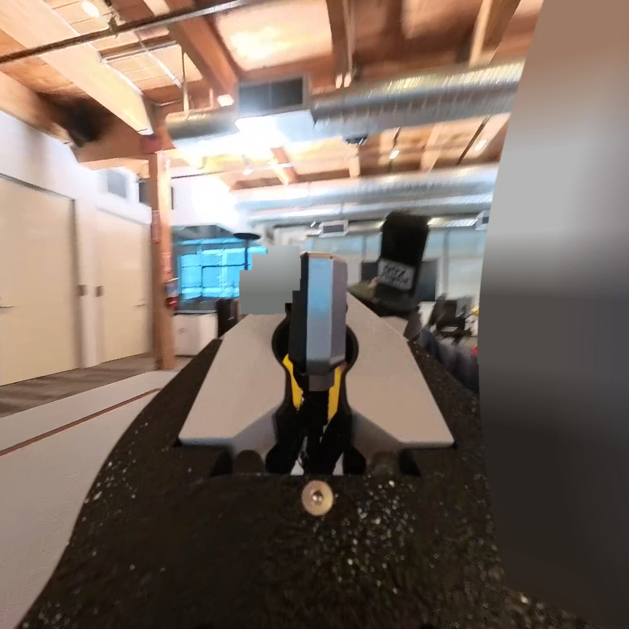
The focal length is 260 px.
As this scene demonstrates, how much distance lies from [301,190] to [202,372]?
5.254 m

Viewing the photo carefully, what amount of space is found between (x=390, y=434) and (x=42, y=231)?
193.57 inches

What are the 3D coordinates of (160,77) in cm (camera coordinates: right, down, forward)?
(-171.7, -264.0, 293.9)

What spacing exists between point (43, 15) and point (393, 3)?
292.8 centimetres

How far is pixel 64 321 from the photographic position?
11.825 feet

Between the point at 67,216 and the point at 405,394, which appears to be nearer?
the point at 405,394

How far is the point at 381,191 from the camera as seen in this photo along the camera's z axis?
4.617 metres

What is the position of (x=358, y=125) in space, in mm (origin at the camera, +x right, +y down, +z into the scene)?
(414, -1792, 2499)

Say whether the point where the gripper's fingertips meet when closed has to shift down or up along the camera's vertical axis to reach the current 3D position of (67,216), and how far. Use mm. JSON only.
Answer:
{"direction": "up", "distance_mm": 1335}

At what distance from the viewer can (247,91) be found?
93.03 inches

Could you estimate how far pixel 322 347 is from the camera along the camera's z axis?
81 mm

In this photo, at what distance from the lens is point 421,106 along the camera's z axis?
7.500 feet

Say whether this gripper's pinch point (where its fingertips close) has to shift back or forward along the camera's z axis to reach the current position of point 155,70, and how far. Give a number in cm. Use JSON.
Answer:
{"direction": "forward", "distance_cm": 271.5}

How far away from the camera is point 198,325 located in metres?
4.544

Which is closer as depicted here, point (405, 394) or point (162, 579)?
point (162, 579)

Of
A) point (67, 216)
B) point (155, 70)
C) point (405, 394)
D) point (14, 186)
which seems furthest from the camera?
point (67, 216)

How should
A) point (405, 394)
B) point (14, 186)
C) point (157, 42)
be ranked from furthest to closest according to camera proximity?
point (14, 186) → point (157, 42) → point (405, 394)

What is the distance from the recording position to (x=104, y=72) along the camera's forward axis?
2.713m

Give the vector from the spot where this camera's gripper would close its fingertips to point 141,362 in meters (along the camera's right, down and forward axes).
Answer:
(-2.755, 0.772, 4.039)

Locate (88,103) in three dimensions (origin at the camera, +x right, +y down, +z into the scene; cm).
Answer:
(-282.6, -265.0, 330.7)

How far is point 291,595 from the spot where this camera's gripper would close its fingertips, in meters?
0.127

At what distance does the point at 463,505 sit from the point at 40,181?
5025mm

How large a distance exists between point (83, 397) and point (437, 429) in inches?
32.29

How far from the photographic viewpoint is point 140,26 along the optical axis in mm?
1862

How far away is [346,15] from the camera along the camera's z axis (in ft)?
6.698

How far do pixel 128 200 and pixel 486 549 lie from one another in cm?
579.5

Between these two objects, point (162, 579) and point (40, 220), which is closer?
point (162, 579)
